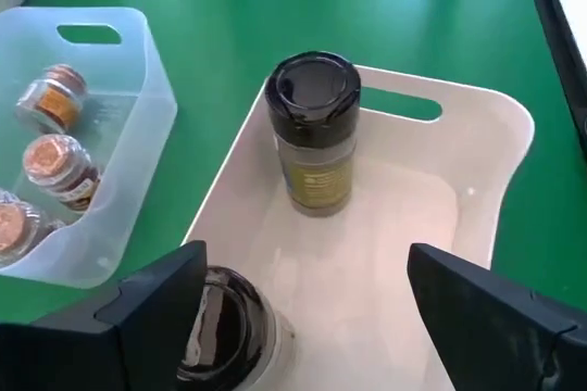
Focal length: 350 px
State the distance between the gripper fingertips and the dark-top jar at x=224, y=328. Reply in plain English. Measured from the fingertips, the dark-top jar at x=224, y=328 is 3.5 centimeters away.
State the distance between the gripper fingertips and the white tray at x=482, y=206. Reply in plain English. Measured from the fingertips, the white tray at x=482, y=206 is 14.4 centimeters away.
